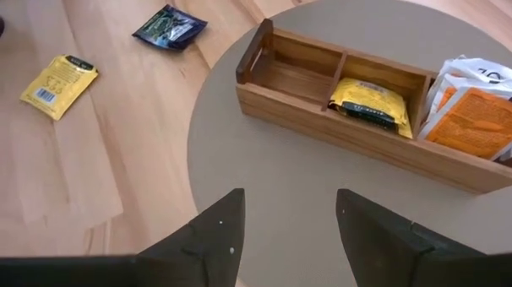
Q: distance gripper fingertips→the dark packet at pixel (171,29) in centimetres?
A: 30.5 centimeters
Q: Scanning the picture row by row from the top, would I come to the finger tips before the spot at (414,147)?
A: no
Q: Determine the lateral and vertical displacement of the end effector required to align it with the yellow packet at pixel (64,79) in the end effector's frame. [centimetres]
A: left 24.7 centimeters, then up 2.6 centimeters
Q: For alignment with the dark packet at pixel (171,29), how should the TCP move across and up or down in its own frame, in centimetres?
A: left 12.8 centimeters, then up 8.0 centimeters
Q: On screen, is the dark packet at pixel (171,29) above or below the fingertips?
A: above
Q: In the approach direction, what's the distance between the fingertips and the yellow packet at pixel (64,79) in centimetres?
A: 22.8 centimeters
